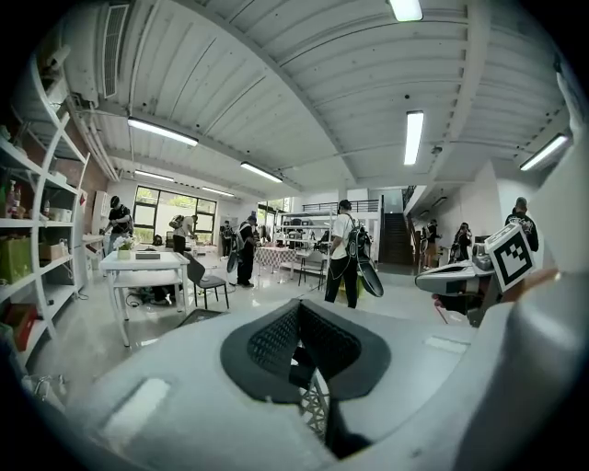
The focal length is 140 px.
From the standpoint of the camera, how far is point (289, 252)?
3317 millimetres

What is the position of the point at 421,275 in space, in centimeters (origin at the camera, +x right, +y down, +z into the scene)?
(22.9, 8.0, 19.4)

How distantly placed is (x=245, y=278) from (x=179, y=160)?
3.465 meters

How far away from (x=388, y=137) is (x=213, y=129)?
3.033m

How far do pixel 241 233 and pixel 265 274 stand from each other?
1.588 m

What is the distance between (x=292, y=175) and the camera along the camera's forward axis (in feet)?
12.651

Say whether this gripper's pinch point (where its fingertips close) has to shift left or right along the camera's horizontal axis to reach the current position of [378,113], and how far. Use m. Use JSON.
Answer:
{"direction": "right", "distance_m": 1.147}

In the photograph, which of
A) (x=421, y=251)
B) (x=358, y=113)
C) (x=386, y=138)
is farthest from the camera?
(x=421, y=251)

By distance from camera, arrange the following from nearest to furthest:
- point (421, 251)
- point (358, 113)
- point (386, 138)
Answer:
point (358, 113)
point (386, 138)
point (421, 251)

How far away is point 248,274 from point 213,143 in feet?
8.754

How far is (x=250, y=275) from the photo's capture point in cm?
263.0

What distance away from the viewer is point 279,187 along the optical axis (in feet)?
15.524

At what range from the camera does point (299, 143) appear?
2.409 m

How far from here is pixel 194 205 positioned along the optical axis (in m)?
4.573

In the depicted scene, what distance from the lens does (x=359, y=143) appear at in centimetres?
215.7

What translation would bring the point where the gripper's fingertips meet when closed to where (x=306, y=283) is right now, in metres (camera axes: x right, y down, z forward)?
(0.230, 1.162, 2.988)

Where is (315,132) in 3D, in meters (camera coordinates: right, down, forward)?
(0.329, -1.688, 2.046)

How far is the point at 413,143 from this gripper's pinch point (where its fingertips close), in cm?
236.3

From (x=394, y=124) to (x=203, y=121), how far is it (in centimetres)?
302.2

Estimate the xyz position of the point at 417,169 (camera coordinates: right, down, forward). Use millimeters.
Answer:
(2909, -1483, 2528)

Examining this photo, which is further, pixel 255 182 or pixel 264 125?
pixel 255 182

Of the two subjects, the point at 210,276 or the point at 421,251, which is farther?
the point at 421,251

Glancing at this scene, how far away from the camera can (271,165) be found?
3.306 metres

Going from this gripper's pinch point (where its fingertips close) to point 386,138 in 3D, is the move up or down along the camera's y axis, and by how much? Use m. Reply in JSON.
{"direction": "up", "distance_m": 1.657}

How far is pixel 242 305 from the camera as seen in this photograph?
6.050ft

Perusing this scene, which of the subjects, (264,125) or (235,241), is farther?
(235,241)

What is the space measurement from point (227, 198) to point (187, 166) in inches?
72.49
